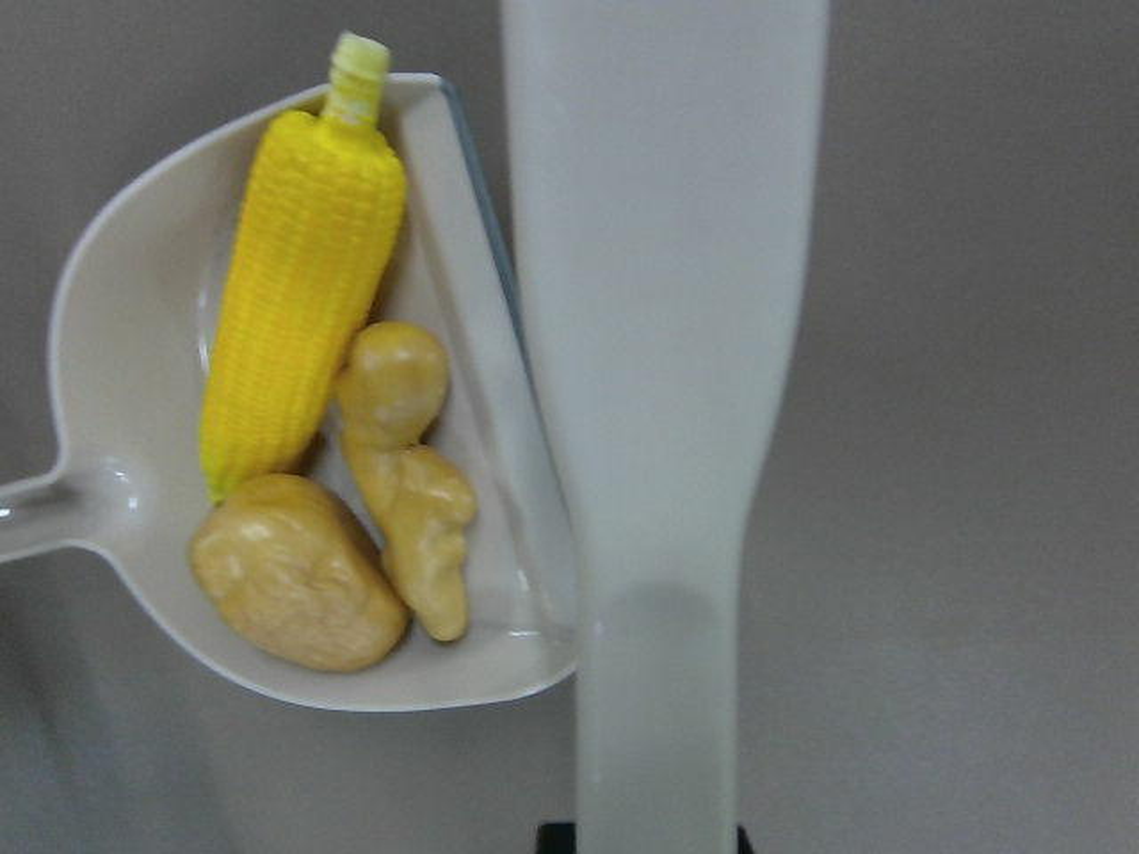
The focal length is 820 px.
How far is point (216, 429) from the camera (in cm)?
32.2
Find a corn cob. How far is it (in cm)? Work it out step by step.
Location: (323, 205)
Endpoints: (234, 256), (376, 288)
Size in the image = √((376 - 234)² + (288 - 256)²) = 146 px
True size ≈ 5.1 cm
Distance from the camera = focal length × true size / size in the image = 820 × 5.1 / 146 = 28.6 cm
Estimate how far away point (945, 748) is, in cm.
37.5
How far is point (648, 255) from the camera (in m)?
0.138
